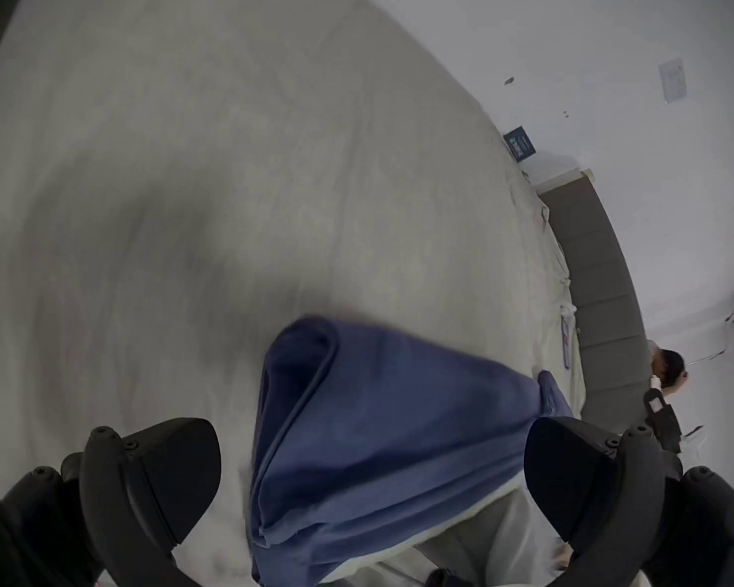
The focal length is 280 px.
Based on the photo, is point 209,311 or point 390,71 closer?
point 209,311

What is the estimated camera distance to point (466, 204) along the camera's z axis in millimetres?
382

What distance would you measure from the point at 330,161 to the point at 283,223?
7.6cm

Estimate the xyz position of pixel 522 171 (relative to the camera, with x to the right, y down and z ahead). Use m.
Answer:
(0.731, -0.567, 1.107)

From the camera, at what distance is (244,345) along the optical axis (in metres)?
0.13

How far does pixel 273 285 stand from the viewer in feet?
0.48

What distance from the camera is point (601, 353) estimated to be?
748mm

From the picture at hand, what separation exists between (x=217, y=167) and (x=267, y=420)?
137mm

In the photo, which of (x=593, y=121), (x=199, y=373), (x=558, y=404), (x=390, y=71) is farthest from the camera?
(x=593, y=121)

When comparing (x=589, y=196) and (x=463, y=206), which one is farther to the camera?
(x=589, y=196)

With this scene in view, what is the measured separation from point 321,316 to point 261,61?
213 millimetres

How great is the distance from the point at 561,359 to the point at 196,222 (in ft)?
2.96

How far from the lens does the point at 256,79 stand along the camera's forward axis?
0.532 feet

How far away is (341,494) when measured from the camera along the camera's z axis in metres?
0.13

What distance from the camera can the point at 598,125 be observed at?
82.3 cm

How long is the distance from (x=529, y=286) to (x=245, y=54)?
63.2 centimetres

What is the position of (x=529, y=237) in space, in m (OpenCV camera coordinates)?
(0.448, -0.151, 0.684)

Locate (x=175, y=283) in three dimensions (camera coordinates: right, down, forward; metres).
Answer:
(-0.086, -0.004, 0.108)

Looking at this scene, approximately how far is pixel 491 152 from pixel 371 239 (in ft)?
2.13

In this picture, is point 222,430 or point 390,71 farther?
point 390,71

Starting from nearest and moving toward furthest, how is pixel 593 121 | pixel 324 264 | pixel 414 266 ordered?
1. pixel 324 264
2. pixel 414 266
3. pixel 593 121

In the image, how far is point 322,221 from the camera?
180 mm

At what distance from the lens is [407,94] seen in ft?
1.15
